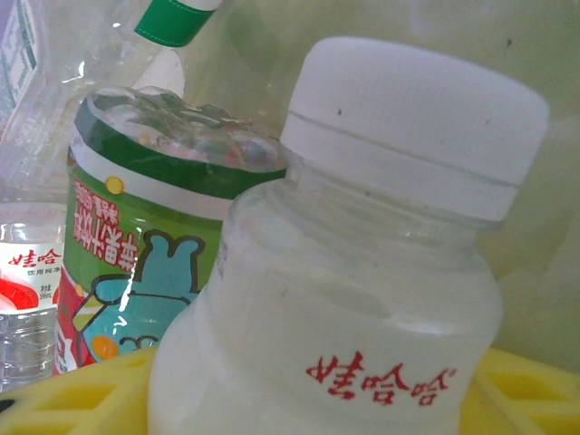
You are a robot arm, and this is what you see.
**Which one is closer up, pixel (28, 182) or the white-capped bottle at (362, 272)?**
The white-capped bottle at (362, 272).

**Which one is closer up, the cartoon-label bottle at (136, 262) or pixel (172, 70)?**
The cartoon-label bottle at (136, 262).

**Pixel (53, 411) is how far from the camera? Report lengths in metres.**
0.063 metres.

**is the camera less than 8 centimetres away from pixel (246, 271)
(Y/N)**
Y.

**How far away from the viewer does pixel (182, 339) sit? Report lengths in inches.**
2.9 inches.

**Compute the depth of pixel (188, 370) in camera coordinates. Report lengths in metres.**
0.067 metres.

